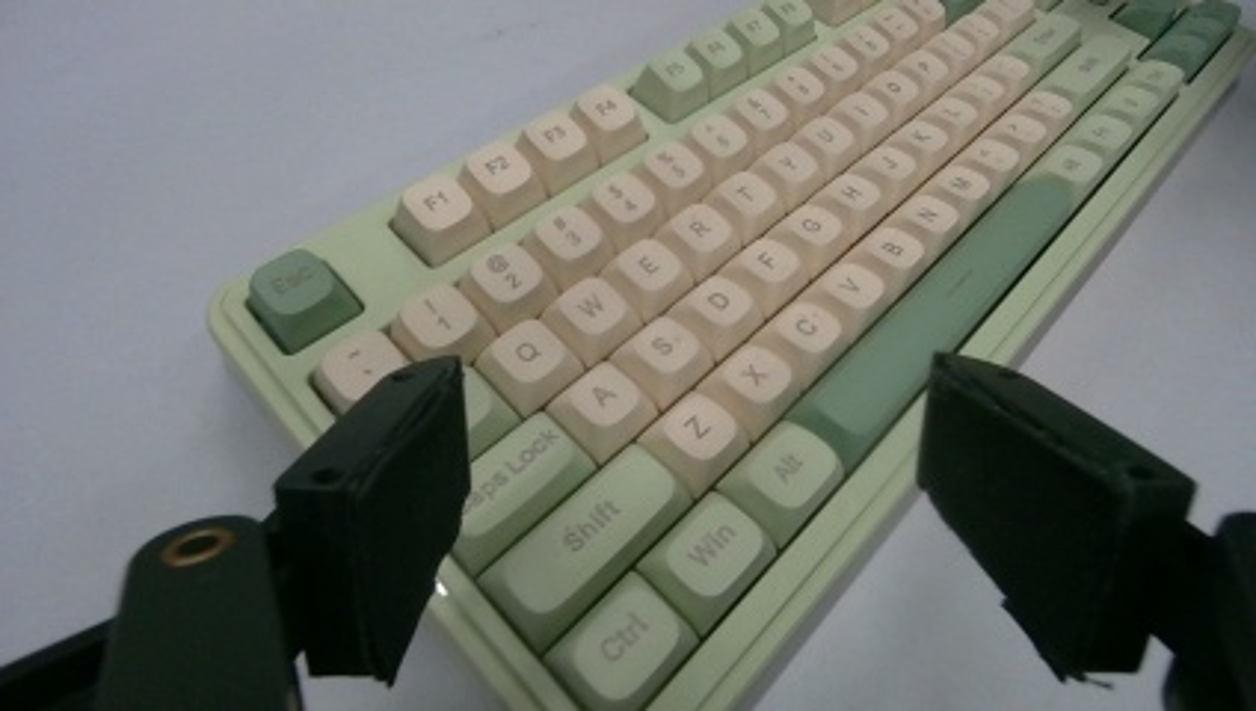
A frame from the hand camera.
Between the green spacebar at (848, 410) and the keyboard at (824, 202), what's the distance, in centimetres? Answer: About 6.5 cm.
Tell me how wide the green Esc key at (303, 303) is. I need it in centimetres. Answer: About 1.8 cm across.
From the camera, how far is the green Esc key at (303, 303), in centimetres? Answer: The camera is 13.9 cm from the green Esc key at (303, 303).
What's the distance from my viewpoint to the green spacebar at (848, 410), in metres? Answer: The camera is 0.141 m from the green spacebar at (848, 410).
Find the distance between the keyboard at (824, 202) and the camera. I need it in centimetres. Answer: Maybe 17.7 cm.
